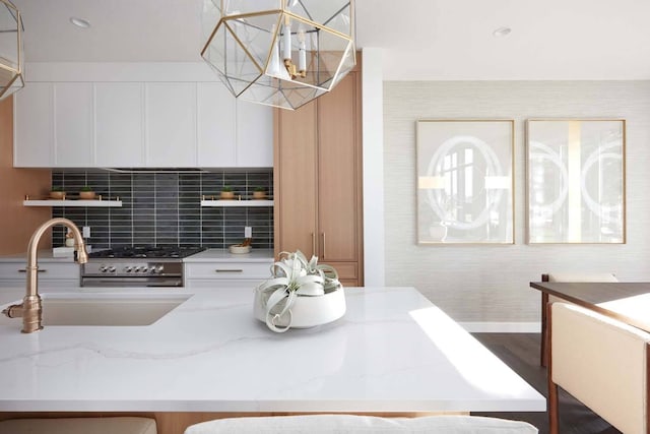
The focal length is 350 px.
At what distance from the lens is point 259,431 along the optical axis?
50cm

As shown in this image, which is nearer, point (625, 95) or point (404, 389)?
point (404, 389)

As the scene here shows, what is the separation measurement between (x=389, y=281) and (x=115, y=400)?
3030 mm

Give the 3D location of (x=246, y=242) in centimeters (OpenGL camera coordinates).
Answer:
(-73, -24, -327)

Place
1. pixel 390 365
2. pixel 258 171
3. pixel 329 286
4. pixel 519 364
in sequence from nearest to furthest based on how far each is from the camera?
pixel 390 365 < pixel 329 286 < pixel 519 364 < pixel 258 171

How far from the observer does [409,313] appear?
1282mm

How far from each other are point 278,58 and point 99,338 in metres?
0.95

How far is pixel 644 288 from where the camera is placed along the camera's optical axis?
221cm

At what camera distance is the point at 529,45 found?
2758 millimetres

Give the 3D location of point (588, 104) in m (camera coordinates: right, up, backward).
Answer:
(2.61, 1.12, -3.48)

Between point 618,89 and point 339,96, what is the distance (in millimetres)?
2866

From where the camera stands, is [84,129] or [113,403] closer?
[113,403]

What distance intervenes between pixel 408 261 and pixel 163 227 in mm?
2470

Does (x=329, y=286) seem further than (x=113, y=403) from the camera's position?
Yes

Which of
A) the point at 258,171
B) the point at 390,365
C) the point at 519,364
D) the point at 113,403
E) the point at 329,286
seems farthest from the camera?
the point at 258,171

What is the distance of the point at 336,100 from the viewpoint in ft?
9.27

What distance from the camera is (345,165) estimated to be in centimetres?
284

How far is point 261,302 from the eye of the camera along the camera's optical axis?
109 cm

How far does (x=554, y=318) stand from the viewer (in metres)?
1.85

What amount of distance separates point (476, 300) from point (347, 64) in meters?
3.07

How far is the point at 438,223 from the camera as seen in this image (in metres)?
3.49

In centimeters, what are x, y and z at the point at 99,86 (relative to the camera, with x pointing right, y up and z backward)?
(-195, 112, -303)

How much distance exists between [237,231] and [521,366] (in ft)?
8.92
